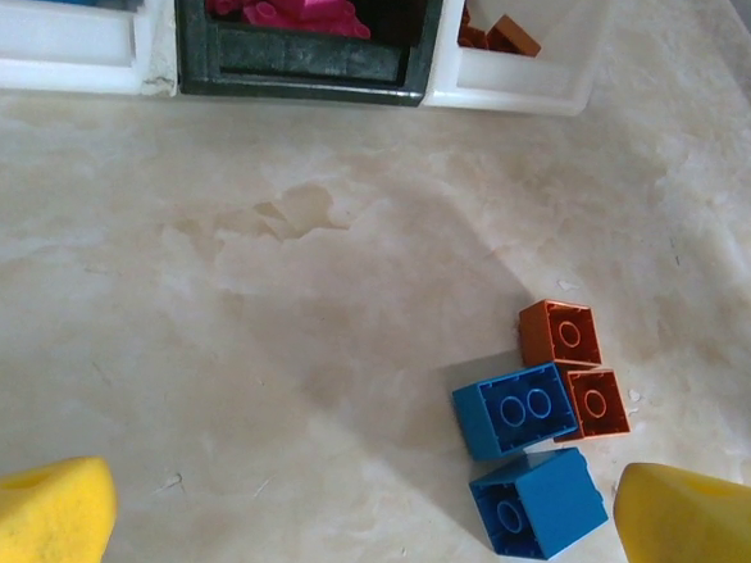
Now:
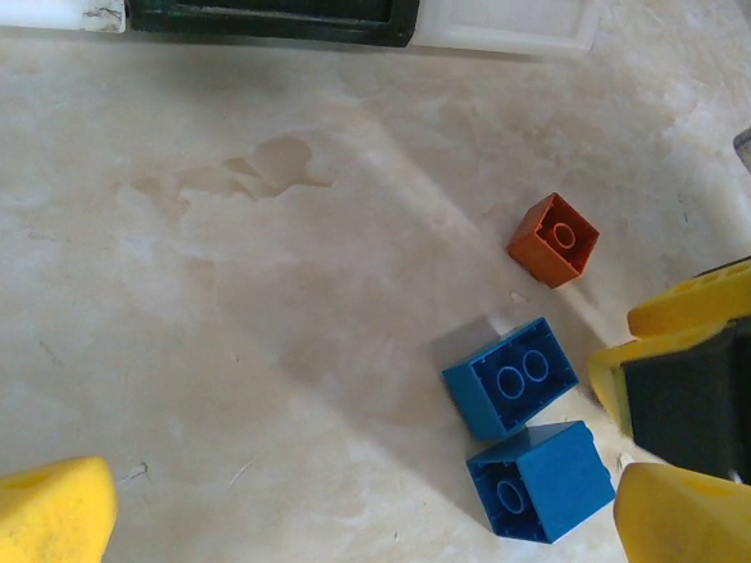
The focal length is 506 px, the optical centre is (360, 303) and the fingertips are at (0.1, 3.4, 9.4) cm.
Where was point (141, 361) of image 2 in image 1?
[179, 382]
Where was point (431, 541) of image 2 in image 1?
[435, 557]
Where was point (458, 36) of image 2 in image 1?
[464, 97]
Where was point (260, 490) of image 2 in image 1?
[281, 503]
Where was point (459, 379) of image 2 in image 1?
[466, 401]
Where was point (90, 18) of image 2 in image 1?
[148, 85]
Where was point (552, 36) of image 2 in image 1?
[550, 97]
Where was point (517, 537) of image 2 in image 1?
[515, 556]
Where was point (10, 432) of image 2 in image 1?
[66, 443]
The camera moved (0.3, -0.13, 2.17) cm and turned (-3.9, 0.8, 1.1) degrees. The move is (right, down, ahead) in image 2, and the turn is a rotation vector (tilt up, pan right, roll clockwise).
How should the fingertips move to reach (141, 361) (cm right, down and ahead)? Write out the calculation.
Same point in image 1: (179, 382)
Lens distortion: small
Without the rotation = (179, 382) rotated by (3.9, -0.8, -1.1) degrees = (174, 351)
Parallax in x = 174 - 141 = 33 px
Pixels from centre = 174 - 360 = -186 px
Depth = (focal length * move right - pixels from centre * move ahead) / parallax = (506 * 0.3 - (-186) * 2.17) / 33 = (151.8 - (-403.62)) / 33 = 555.42 / 33 = 16.8 cm
Right of the camera = (x - centre x) * depth / focal length = (141 - 360) * 16.8 / 506 = -7.3 cm
Down from the camera = (y - centre y) * depth / focal length = (361 - 303) * 16.8 / 506 = 1.9 cm
Offset = (right, down, depth) - fingertips = (-7.3, 1.9, 16.8) - (0.1, 3.4, 9.4) = (-7.4, -1.5, 7.4) cm
Would the fingertips close on that exact spot? no
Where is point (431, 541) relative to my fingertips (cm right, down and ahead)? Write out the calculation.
Same point in image 1: (435, 557)
Lens distortion: small
Without the rotation = (435, 557) rotated by (3.9, -0.8, -1.1) degrees = (430, 513)
Parallax in y = 513 - 541 = -28 px
Pixels from centre = 513 - 303 = 210 px
Depth = (focal length * move down - pixels from centre * move ahead) / parallax = (506 * (-0.13) - 210 * 2.17) / (-28) = (-65.78 - 455.7) / (-28) = -521.48 / (-28) = 18.6 cm
Right of the camera = (x - centre x) * depth / focal length = (431 - 360) * 18.6 / 506 = 2.6 cm
Down from the camera = (y - centre y) * depth / focal length = (541 - 303) * 18.6 / 506 = 8.7 cm
Offset = (right, down, depth) - fingertips = (2.6, 8.7, 18.6) - (0.1, 3.4, 9.4) = (2.5, 5.3, 9.2) cm
Would the fingertips close on that exact spot? no
